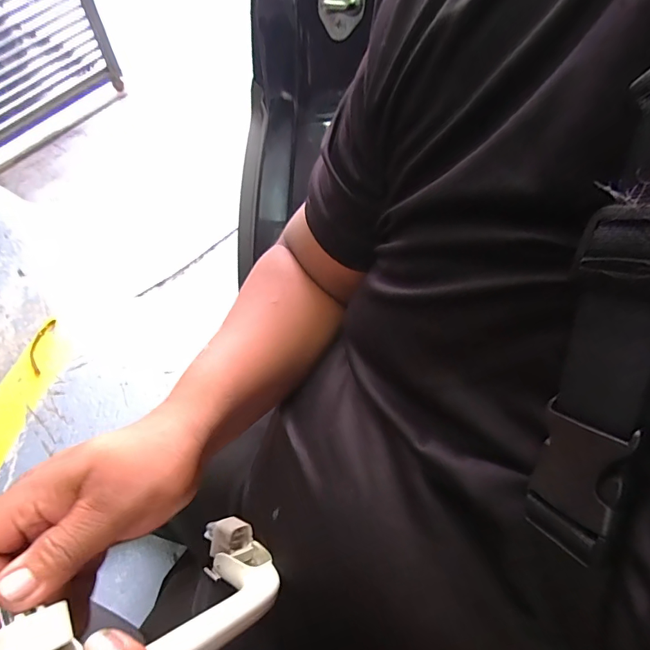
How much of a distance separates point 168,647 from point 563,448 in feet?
0.708

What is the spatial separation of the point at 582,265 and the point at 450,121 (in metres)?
0.093

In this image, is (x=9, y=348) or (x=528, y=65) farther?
(x=9, y=348)

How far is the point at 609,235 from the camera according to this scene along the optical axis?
0.159 meters

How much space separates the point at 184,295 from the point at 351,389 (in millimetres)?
1327

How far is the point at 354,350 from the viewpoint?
0.925 feet

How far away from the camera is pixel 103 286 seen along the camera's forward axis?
1.440m

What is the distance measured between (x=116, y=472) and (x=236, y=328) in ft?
0.493

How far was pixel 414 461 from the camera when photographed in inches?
9.15

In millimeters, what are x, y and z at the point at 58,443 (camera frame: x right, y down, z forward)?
(-760, 339, 1051)

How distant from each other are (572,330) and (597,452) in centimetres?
4.8

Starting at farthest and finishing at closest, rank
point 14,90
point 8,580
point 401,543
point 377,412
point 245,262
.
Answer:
point 14,90 → point 245,262 → point 377,412 → point 401,543 → point 8,580

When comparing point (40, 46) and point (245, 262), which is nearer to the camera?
point (245, 262)

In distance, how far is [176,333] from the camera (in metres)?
1.412

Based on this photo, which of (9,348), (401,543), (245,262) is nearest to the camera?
(401,543)

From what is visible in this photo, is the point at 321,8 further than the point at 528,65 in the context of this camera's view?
Yes

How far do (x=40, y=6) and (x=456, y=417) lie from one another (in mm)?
2827

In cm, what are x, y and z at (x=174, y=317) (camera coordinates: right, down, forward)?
(-55.8, -2.1, 144.1)

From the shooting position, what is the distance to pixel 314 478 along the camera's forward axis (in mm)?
273

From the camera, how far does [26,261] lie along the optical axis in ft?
4.433

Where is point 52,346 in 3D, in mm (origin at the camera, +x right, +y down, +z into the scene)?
(-857, 71, 1189)

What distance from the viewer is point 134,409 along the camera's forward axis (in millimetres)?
1203

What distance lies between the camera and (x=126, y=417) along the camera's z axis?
1186mm
